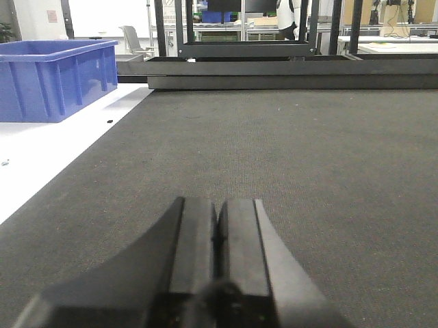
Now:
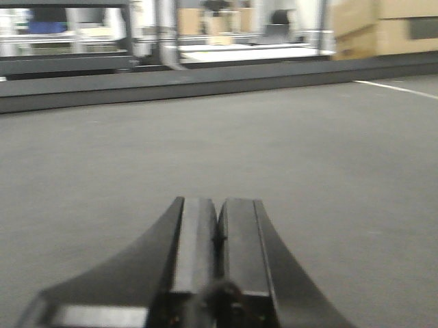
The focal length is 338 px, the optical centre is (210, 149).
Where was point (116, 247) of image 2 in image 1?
[352, 212]
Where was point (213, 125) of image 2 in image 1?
[413, 119]
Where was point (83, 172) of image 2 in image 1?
[293, 146]
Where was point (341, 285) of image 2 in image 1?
out of view
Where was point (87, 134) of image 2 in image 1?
[283, 114]
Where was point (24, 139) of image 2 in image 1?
[231, 112]
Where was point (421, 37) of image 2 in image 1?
out of view
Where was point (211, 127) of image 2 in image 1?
[412, 121]
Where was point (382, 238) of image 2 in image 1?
out of view
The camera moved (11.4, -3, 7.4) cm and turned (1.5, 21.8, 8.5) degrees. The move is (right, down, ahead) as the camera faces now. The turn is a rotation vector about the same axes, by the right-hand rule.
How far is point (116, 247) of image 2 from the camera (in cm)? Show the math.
In image 1: (352, 212)
Lens distortion: small
Without the rotation = (352, 212) rotated by (-1.5, -21.8, -8.5) degrees = (224, 205)
Shift in x = 224 − 116 = 108 px
Pixels from centre = 224 − 210 = 14 px
Depth = (focal length × move right − pixels from centre × move ahead) / shift = (338 × 11.4 − 14 × 7.4) / 108 = (3853.2 − 103.6) / 108 = 3749.6 / 108 = 34.7 cm
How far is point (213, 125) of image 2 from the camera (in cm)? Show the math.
In image 1: (413, 119)
Lens distortion: small
Without the rotation = (413, 119) rotated by (-1.5, -21.8, -8.5) degrees = (260, 114)
Shift in x = 260 − 213 = 47 px
Pixels from centre = 260 − 210 = 50 px
Depth = (focal length × move right − pixels from centre × move ahead) / shift = (338 × 11.4 − 50 × 7.4) / 47 = (3853.2 − 370) / 47 = 3483.2 / 47 = 74.1 cm
